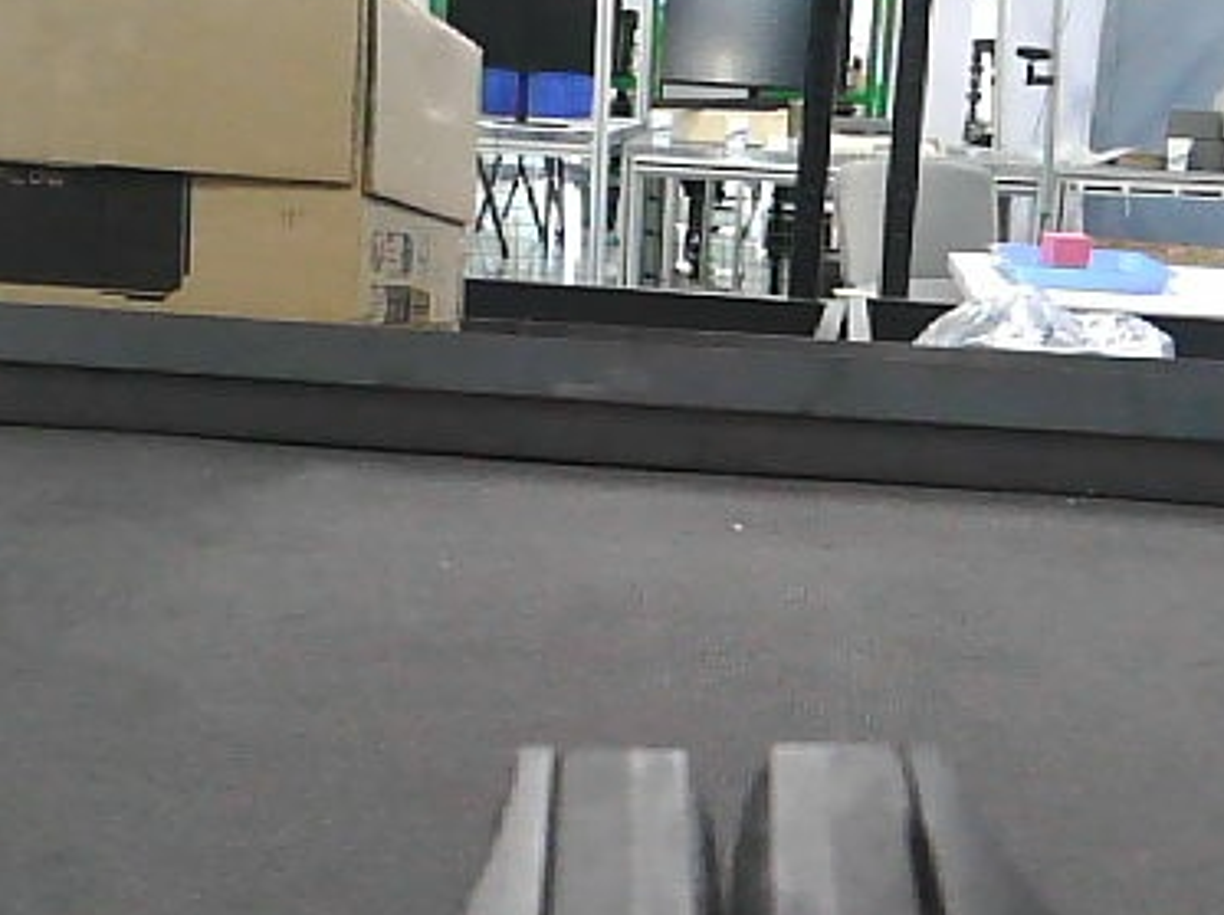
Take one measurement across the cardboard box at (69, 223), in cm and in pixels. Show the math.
Actual size ≈ 7.9 cm
Edges: (63, 302), (73, 171)
Size in the image = √((73 - 63)² + (302 - 171)²) = 131 px
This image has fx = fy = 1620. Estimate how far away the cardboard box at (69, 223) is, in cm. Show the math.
Distance from the camera = focal length · actual size / size in the image = 1620 · 7.9 / 131 = 97.7 cm
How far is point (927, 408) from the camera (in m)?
0.94
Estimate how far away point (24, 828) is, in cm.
51.0
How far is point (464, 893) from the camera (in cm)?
48.3
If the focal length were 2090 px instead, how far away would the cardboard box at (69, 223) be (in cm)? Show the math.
Distance from the camera = focal length · actual size / size in the image = 2090 · 7.9 / 131 = 126.0 cm
